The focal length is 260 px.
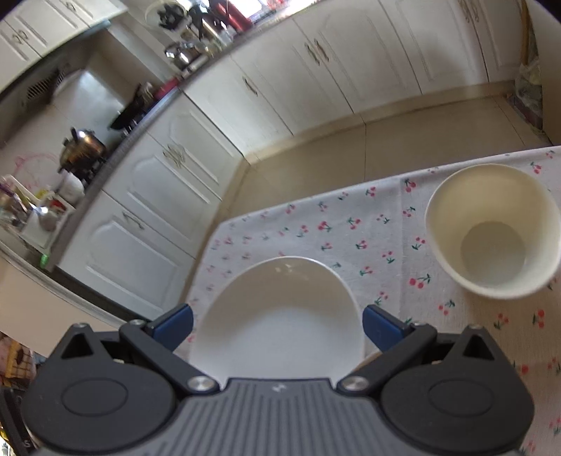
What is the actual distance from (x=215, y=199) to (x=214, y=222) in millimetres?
129

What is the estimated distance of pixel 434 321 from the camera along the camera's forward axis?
0.507ft

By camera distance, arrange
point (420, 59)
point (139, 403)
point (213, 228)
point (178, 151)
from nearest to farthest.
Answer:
point (139, 403) < point (420, 59) < point (178, 151) < point (213, 228)

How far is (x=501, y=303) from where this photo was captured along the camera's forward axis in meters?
0.128

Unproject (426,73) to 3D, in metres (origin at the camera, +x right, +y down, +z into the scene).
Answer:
(0.647, -0.766, 0.840)

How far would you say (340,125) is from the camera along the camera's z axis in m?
1.240

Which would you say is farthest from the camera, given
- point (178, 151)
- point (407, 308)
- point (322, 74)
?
point (178, 151)

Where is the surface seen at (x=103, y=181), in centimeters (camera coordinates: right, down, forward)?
(-73.0, -26.6, 88.3)

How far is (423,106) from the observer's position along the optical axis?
3.268ft

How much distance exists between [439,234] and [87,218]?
43.29 inches

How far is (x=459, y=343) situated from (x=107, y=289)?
3.627 feet

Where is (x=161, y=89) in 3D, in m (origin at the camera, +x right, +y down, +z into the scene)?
(-0.736, -0.965, 1.295)

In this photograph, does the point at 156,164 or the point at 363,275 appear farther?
the point at 156,164

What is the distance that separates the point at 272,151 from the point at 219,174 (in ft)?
1.149

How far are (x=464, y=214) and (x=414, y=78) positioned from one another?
1.127 meters

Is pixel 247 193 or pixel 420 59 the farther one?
pixel 247 193

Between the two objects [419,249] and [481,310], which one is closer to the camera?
[481,310]

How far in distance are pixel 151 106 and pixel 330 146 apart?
3.521ft

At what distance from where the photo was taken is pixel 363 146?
1.128m

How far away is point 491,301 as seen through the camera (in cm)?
13.4

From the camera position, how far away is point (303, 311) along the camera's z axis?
0.188 meters

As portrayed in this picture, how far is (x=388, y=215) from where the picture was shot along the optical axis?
227 millimetres

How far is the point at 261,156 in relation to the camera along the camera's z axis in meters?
1.585
